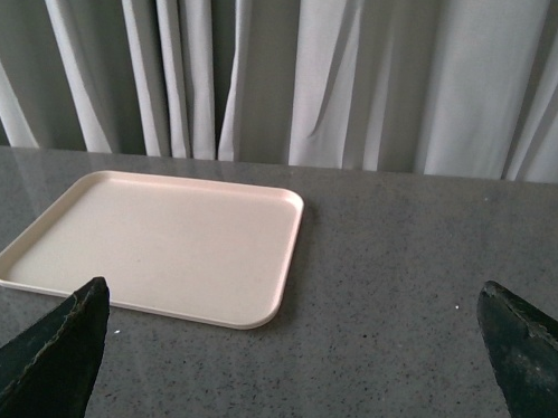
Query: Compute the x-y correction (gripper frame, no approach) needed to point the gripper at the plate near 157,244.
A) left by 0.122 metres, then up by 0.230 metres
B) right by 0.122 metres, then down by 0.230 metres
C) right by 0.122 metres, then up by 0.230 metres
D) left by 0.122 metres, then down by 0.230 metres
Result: D
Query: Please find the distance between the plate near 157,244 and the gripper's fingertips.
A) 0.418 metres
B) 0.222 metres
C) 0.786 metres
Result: A
